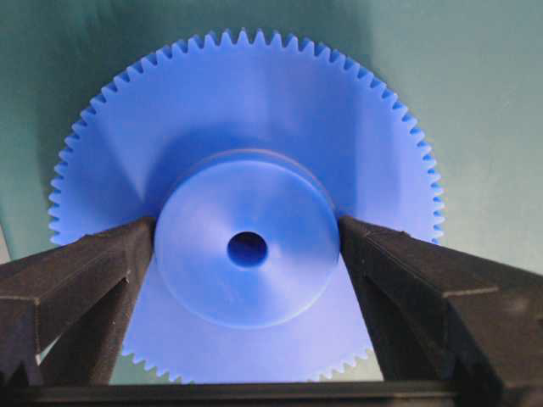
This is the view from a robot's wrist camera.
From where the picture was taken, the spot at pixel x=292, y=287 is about 17.0 cm away.
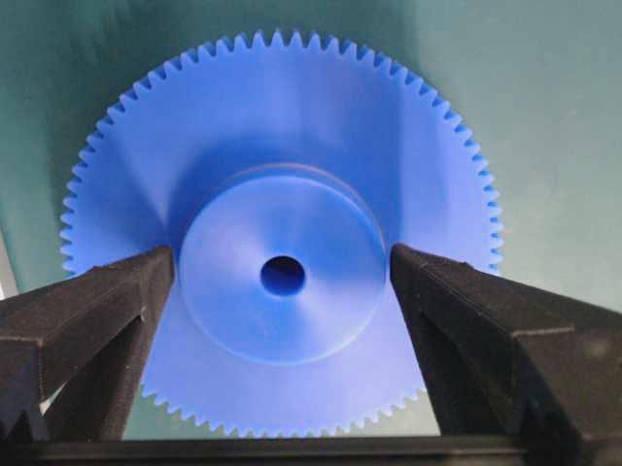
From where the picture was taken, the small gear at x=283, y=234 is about 16.9 cm away.
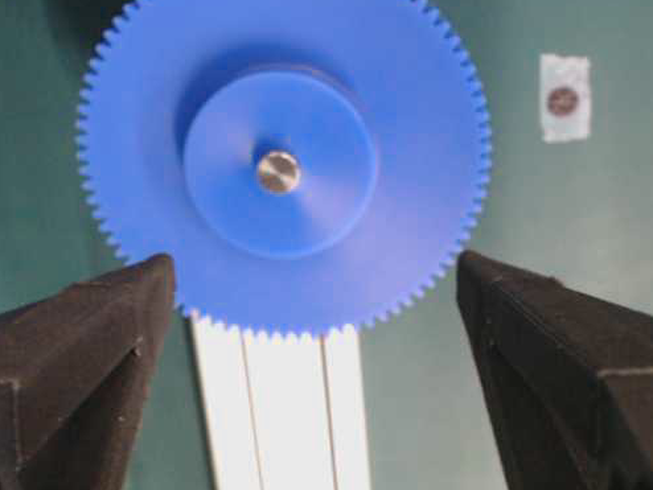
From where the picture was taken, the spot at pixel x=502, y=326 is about 13.1 cm away.
